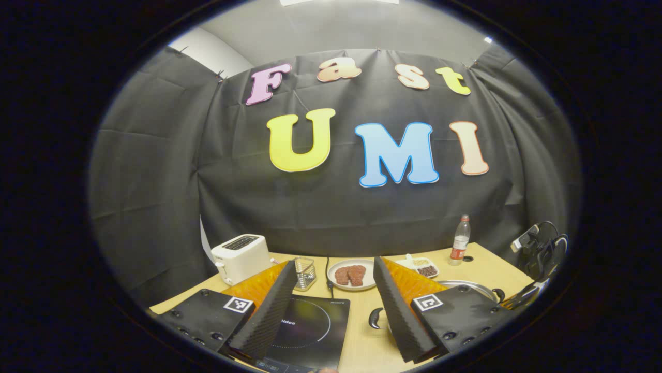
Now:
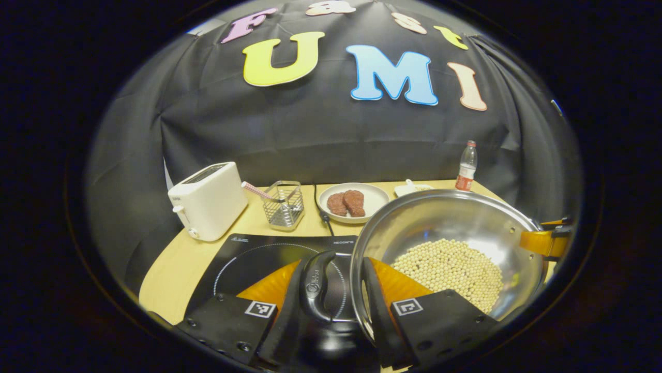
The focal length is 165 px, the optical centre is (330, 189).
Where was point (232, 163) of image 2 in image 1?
[263, 238]
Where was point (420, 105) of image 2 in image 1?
[421, 185]
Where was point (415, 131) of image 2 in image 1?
[416, 210]
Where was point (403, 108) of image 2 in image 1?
[406, 189]
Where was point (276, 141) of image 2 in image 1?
[298, 220]
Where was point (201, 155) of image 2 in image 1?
[234, 219]
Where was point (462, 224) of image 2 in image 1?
hidden
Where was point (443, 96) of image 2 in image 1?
[444, 168]
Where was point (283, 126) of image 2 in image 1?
[304, 209]
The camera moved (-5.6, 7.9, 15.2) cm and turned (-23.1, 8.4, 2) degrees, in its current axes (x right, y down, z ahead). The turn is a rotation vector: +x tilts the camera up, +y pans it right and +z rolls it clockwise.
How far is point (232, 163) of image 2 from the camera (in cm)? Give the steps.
Match in image 1: (263, 238)
Lens distortion: too large to triangulate
Estimated depth: about 46.7 cm
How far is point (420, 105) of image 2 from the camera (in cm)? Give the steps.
Match in image 1: (421, 185)
Lens distortion: too large to triangulate
Estimated depth: about 52.8 cm
